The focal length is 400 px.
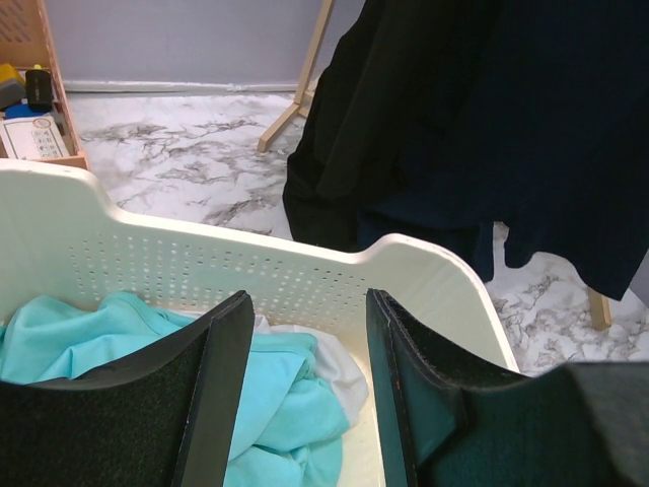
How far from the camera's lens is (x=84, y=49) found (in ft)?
1.80

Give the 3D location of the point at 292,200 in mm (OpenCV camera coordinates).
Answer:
(-49, -67, 551)

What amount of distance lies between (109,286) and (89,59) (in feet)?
1.36

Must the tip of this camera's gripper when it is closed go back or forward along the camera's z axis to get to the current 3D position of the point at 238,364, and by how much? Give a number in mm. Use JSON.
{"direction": "back", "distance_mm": 26}

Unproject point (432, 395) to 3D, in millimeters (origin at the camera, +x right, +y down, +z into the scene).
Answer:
(16, 22, 60)

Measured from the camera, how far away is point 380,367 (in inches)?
4.39

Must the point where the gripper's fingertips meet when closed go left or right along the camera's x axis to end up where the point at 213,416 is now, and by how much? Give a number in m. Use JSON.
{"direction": "left", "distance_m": 0.020}

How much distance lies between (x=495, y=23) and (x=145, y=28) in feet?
1.59

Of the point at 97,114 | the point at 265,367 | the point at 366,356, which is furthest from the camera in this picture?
the point at 97,114

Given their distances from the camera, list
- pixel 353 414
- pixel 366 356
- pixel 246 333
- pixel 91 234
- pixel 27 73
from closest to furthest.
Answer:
pixel 246 333, pixel 91 234, pixel 353 414, pixel 366 356, pixel 27 73

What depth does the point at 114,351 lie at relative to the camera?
296mm

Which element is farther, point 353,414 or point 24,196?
point 353,414

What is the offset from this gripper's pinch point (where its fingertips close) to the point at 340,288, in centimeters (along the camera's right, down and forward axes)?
(1.8, 1.6, 19.8)

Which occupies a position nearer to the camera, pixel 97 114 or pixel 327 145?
pixel 327 145

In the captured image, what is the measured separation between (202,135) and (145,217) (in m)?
0.34

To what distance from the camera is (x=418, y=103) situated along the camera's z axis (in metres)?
0.40

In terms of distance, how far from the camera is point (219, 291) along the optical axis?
35.3 centimetres

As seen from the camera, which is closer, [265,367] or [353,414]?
[265,367]

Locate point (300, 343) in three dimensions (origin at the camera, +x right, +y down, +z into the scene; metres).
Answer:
(-0.024, 0.082, 0.344)

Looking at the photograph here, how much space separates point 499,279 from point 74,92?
685 mm

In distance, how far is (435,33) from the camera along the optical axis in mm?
330

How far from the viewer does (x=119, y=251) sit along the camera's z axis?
29.5 cm

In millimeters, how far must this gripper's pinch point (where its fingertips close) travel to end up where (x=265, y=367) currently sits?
182

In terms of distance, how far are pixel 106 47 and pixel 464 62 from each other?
0.50 metres

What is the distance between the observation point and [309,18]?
676 millimetres

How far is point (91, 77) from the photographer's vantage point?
1.911 ft

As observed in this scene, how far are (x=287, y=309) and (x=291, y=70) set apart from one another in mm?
534
